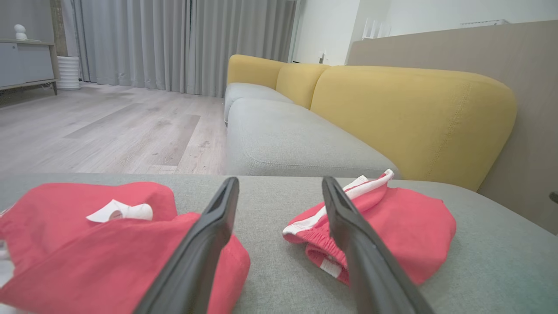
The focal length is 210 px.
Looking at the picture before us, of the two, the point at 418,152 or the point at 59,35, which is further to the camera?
the point at 59,35

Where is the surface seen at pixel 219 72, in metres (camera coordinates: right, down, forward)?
(-0.928, -1.459, 3.268)

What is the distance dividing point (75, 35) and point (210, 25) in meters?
1.74

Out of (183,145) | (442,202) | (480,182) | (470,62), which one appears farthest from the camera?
(183,145)

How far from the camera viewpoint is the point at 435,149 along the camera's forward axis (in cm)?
68.0

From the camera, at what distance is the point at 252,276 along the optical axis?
0.674 feet

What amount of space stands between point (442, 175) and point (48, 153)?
1.79m

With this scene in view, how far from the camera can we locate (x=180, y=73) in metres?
3.15

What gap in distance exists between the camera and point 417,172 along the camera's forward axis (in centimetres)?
72.8

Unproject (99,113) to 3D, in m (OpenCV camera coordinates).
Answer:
(-1.507, -0.449, 1.733)

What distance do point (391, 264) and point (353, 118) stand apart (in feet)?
3.69

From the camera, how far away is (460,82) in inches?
25.11

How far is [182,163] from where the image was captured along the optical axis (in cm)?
120.1

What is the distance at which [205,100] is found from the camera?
9.625 ft

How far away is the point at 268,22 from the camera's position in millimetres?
3138

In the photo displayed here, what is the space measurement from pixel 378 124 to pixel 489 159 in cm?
39.9

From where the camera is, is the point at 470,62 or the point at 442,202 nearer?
the point at 442,202
